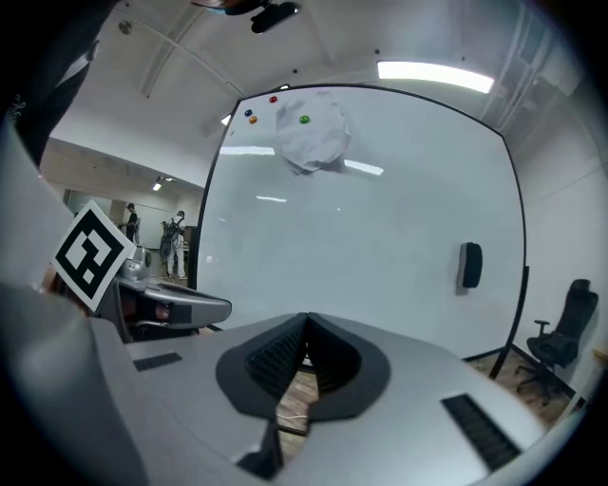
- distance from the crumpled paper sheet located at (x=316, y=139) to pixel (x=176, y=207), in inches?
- Approx. 199.3 inches
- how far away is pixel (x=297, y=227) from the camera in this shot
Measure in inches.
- Approx. 13.9 inches
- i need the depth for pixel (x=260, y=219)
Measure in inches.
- Approx. 14.7 inches
